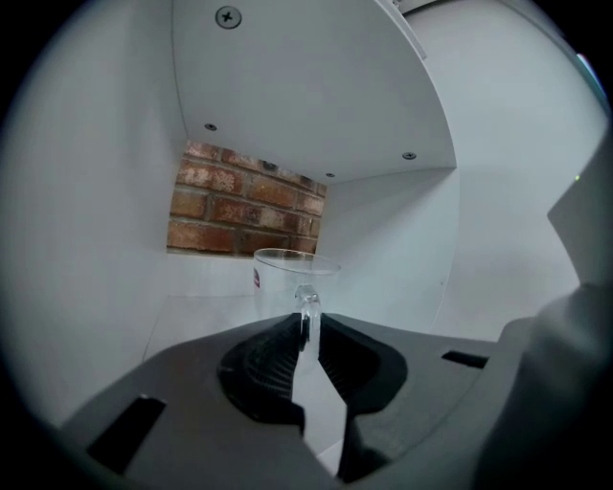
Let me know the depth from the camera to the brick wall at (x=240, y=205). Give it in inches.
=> 11.1
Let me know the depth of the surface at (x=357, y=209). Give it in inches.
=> 8.7
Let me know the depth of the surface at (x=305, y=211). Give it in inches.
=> 14.8
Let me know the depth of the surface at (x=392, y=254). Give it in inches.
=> 6.7
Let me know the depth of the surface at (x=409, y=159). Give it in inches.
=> 5.1
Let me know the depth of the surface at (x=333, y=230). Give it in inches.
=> 10.2
